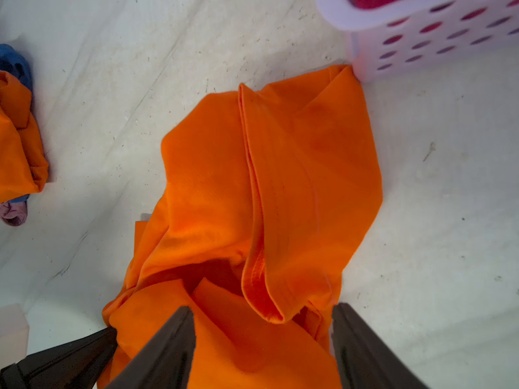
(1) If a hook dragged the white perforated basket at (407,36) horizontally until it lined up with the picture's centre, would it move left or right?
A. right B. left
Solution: B
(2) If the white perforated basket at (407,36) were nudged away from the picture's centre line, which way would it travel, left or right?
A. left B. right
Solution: B
